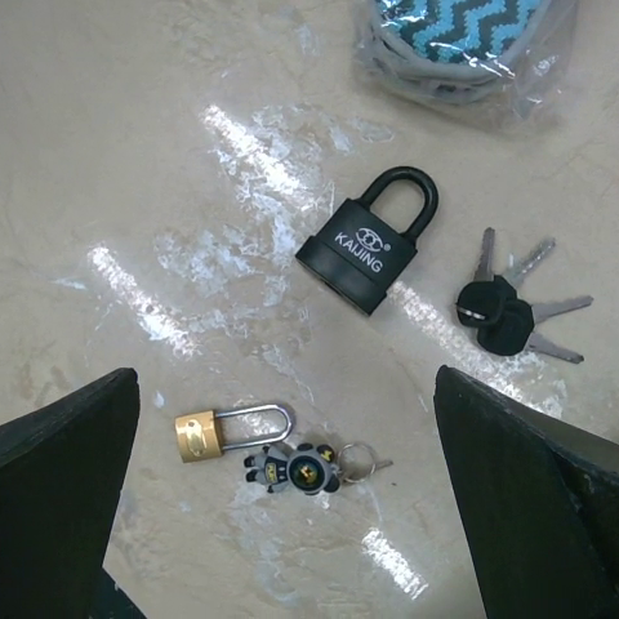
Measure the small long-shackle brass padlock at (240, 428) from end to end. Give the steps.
Actual size ≈ 7.2 cm
Edge pixels: (178, 440), (291, 419)
Size in pixels = √((291 - 178)² + (440 - 419)²) = 115 px
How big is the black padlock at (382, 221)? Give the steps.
Actual size ≈ 8.8 cm
Edge pixels: (331, 286), (423, 171)
Size in pixels = √((423 - 331)² + (286 - 171)²) = 147 px
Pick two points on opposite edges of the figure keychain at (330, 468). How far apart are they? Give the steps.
Actual size ≈ 8.2 cm
Edge pixels: (249, 468), (381, 468)
Size in pixels = 381 - 249 = 132 px
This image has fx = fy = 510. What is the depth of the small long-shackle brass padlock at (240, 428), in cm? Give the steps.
Distance from the camera = focal length × actual size / size in pixels = 510 × 7.2 / 115 = 31.9 cm
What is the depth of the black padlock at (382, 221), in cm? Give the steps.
Distance from the camera = focal length × actual size / size in pixels = 510 × 8.8 / 147 = 30.5 cm
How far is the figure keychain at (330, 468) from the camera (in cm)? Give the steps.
Distance from the camera = focal length × actual size / size in pixels = 510 × 8.2 / 132 = 31.7 cm
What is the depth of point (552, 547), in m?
0.082
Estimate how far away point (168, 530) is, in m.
0.328
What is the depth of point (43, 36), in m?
0.357
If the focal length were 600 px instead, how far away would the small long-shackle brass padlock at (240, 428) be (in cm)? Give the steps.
Distance from the camera = focal length × actual size / size in pixels = 600 × 7.2 / 115 = 37.6 cm
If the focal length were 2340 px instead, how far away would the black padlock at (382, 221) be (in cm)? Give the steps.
Distance from the camera = focal length × actual size / size in pixels = 2340 × 8.8 / 147 = 140.1 cm
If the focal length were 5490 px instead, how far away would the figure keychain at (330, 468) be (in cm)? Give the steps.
Distance from the camera = focal length × actual size / size in pixels = 5490 × 8.2 / 132 = 341.0 cm
